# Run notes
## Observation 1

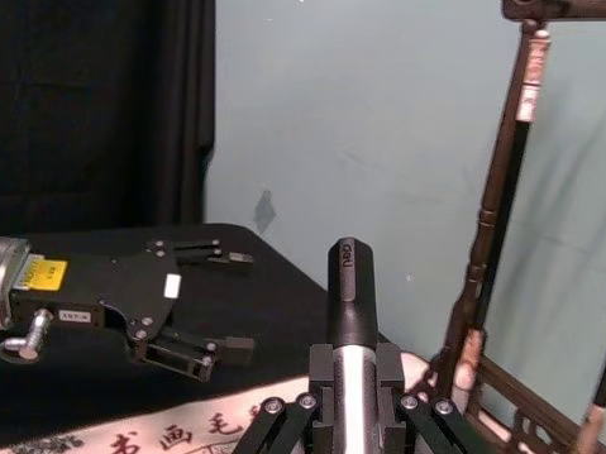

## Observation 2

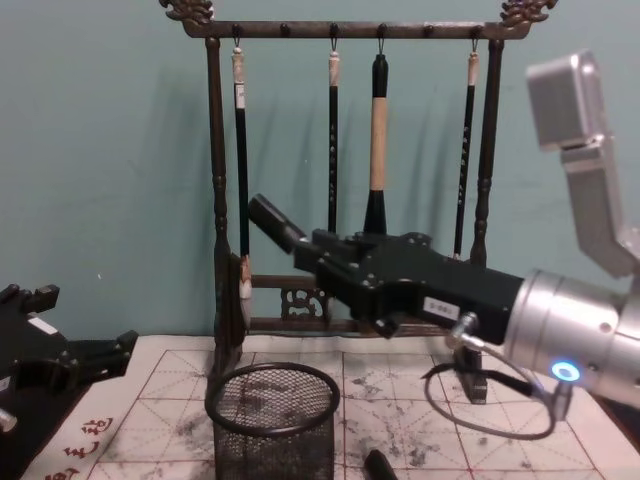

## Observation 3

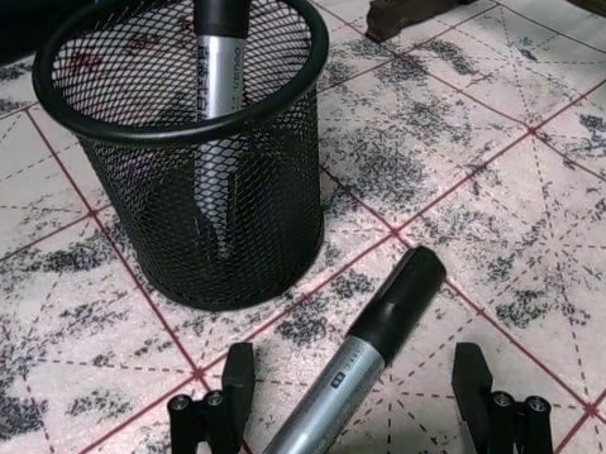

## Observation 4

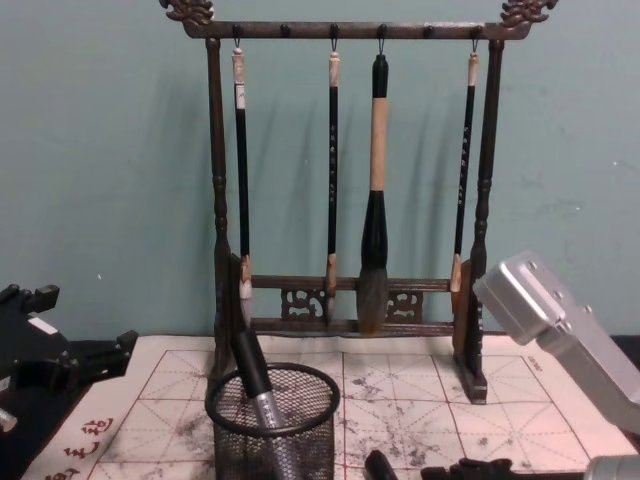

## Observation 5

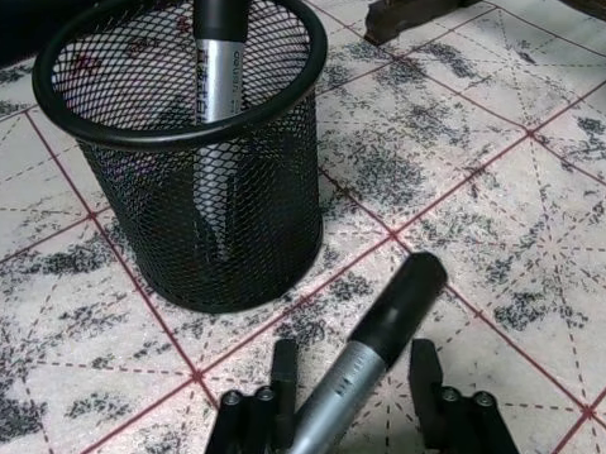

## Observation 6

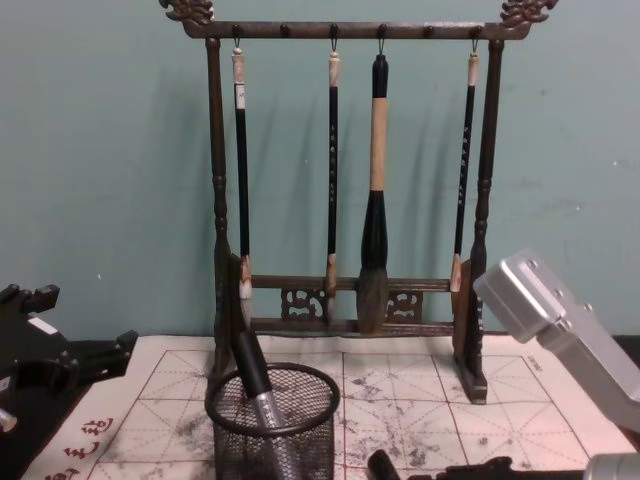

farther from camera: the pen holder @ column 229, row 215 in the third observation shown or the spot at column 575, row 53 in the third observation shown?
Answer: the spot at column 575, row 53 in the third observation shown
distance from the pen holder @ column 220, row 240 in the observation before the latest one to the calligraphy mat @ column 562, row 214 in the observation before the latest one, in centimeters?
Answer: 15.5 cm
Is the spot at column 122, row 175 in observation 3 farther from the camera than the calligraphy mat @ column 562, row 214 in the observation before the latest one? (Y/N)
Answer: N
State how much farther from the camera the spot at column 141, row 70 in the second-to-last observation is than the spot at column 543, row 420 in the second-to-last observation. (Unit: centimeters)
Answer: 3.2 cm
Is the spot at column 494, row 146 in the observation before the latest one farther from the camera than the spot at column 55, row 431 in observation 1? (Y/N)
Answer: N
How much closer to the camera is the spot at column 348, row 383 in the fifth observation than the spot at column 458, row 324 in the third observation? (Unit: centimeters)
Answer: 2.6 cm
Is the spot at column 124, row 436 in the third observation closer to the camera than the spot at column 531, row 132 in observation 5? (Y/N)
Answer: Y
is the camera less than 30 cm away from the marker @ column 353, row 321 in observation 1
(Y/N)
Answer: Y
